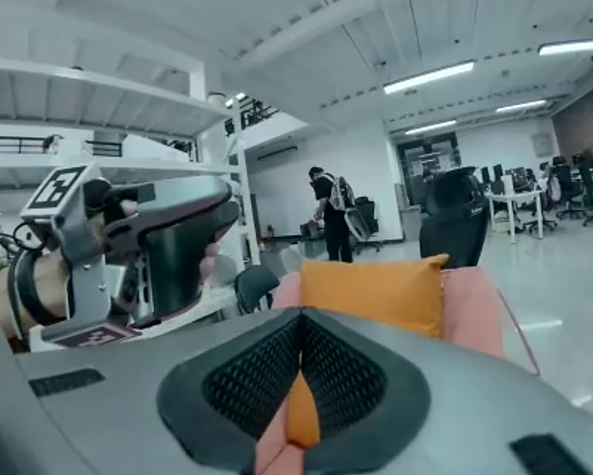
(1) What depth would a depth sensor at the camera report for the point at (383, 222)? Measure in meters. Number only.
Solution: 4.52
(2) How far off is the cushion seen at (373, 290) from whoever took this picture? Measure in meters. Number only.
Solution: 0.50
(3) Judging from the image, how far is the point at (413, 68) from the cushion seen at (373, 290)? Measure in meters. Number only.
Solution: 3.57
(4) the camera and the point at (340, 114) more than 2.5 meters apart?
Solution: yep
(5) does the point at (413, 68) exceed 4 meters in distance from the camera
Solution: nope
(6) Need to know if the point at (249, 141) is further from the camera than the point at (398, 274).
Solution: yep
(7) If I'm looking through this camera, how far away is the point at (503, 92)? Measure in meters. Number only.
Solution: 2.99
